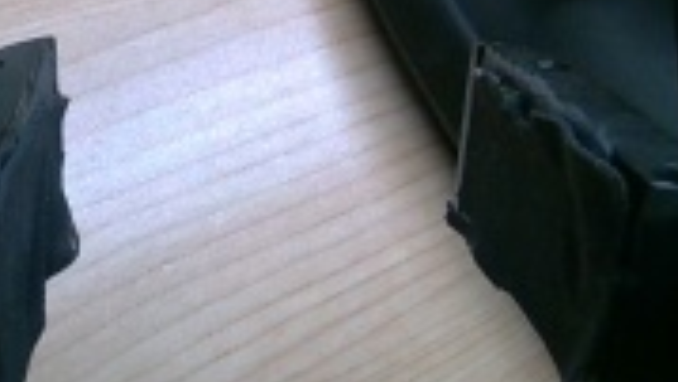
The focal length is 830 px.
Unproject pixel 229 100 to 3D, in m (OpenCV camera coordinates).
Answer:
(-0.024, -0.020, 0.177)

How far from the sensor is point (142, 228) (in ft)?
0.53

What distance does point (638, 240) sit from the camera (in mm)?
79

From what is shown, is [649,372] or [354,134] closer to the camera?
[649,372]

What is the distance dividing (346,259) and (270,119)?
34 millimetres

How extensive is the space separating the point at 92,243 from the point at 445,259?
7.8 cm

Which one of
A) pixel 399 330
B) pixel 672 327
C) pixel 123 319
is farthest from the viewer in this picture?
pixel 399 330

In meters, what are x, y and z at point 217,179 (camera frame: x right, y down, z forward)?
(-0.025, -0.002, 0.171)

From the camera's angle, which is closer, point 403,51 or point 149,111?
point 149,111

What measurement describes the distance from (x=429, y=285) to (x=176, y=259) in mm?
57

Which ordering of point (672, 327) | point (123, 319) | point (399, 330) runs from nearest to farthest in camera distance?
point (672, 327) < point (123, 319) < point (399, 330)

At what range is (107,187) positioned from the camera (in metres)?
0.16

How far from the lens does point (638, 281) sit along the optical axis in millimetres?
81

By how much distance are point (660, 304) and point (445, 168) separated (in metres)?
0.12

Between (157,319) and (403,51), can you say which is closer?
(157,319)

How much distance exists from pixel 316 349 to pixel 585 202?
0.09 m

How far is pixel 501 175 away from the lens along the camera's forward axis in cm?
10.1

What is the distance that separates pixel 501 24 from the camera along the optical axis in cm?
19.8

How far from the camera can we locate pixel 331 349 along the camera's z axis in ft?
0.56

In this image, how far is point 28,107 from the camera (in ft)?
0.28

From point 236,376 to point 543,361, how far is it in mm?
71

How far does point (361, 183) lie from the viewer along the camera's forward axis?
0.19m

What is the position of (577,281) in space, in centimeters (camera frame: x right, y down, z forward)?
(2.3, 0.9, 8.8)
